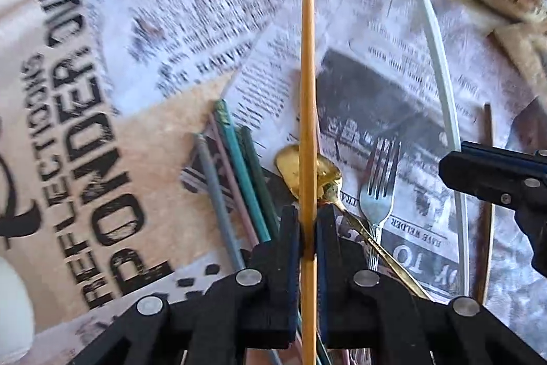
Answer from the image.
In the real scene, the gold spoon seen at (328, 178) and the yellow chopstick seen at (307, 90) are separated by 86mm, point to point.
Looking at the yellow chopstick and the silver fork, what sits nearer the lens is the yellow chopstick.
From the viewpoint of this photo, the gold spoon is 207mm away.
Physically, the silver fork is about 69mm in length.
